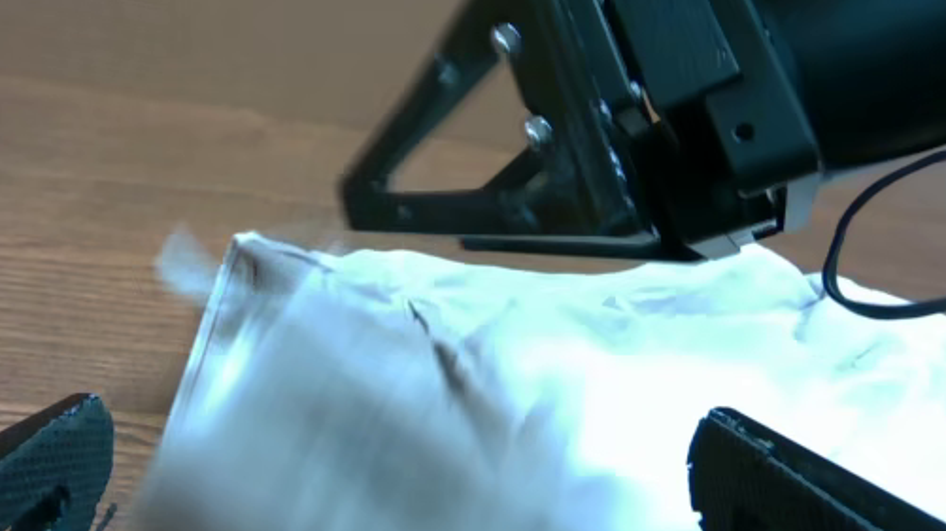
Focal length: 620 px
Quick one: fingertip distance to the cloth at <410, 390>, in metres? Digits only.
0.232

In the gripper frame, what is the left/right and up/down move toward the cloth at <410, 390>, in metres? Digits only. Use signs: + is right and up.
0.002, -0.151

